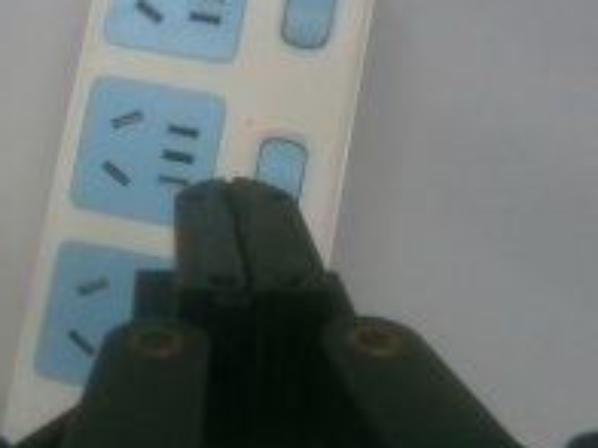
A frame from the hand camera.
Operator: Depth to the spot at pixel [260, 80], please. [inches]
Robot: 6.5
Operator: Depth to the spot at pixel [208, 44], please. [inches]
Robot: 6.4
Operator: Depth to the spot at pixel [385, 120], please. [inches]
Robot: 7.7
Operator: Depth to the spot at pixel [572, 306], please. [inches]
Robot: 7.9
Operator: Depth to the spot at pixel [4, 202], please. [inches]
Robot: 7.2
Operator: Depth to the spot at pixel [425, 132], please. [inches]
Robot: 7.8
